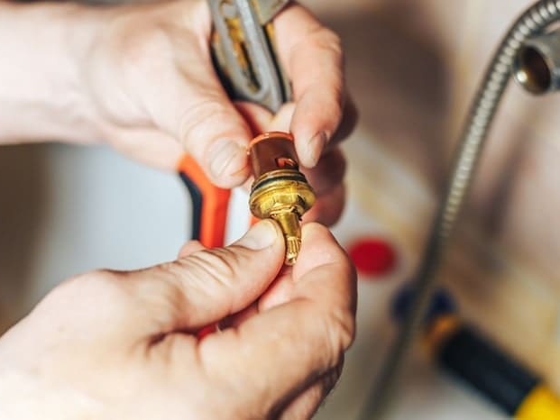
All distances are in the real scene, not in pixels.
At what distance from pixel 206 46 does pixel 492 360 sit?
34 cm

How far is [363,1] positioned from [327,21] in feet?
0.17

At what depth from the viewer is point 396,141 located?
28.9 inches

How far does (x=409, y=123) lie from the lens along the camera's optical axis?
70 cm

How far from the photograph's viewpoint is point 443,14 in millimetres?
608

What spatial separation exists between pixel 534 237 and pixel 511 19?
187 mm

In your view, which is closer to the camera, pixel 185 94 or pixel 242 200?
pixel 185 94

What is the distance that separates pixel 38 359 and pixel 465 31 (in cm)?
44

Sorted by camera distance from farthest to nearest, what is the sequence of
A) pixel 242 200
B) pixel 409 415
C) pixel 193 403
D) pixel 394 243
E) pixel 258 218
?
1. pixel 394 243
2. pixel 409 415
3. pixel 242 200
4. pixel 258 218
5. pixel 193 403

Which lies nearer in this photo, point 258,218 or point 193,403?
point 193,403

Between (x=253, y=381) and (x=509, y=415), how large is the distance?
38 cm

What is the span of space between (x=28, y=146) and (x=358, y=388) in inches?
15.0

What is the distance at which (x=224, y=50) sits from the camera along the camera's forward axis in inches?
17.4

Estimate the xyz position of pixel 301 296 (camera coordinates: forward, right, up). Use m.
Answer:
(0.31, 0.01, -0.03)

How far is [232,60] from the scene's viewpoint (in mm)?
438

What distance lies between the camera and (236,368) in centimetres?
28

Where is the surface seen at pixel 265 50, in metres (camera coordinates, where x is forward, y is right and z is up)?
(0.41, -0.01, 0.09)

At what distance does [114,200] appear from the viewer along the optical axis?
754 millimetres

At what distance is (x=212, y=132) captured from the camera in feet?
1.32

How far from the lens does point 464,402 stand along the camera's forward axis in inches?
24.4

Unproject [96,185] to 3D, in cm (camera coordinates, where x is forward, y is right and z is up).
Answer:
(76, -18, 2)

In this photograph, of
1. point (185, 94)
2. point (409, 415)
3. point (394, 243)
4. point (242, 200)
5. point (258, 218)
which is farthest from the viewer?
point (394, 243)
